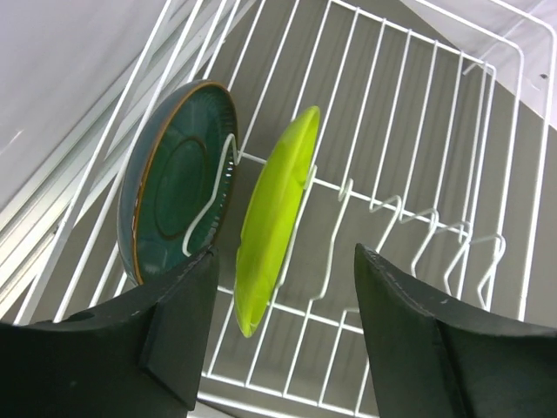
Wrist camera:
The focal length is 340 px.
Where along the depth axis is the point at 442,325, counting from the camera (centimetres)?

6.5 centimetres

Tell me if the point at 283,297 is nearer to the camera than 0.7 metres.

yes

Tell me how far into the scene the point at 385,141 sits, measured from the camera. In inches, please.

13.0 inches

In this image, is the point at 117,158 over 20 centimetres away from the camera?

yes

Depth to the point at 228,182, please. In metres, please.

0.271 metres

